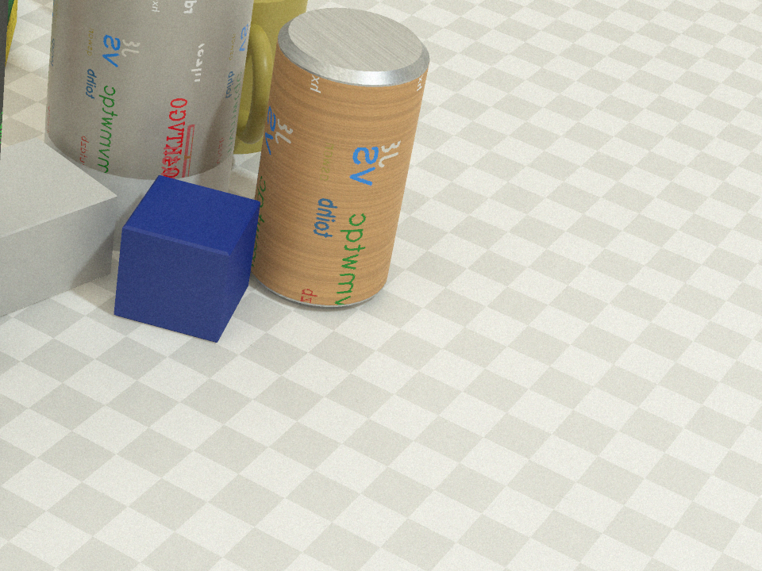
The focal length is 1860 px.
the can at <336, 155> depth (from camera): 31.2 inches
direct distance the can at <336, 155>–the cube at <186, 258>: 3.0 inches
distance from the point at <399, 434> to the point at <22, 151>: 8.4 inches
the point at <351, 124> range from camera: 30.8 inches
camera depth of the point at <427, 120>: 39.5 inches
